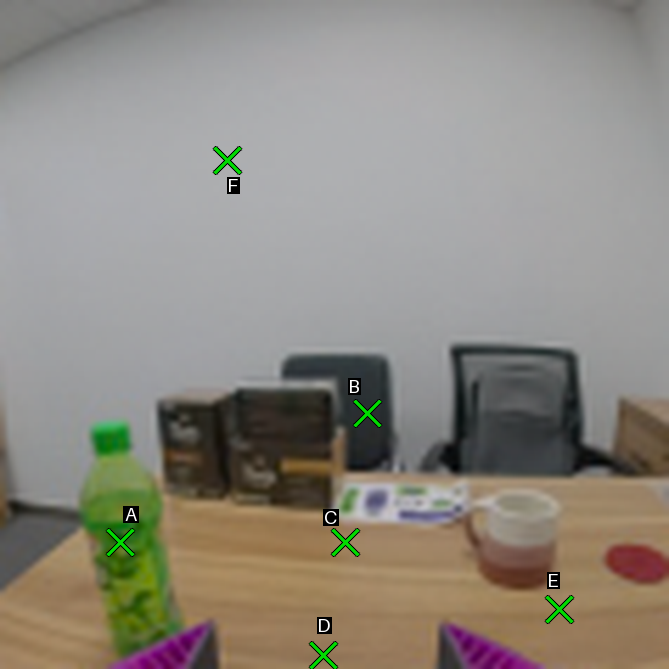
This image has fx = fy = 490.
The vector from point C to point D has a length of 21 cm.
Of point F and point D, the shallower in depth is point D.
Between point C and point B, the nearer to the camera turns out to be point C.
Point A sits 31 cm from the camera.
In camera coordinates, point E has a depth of 38 cm.
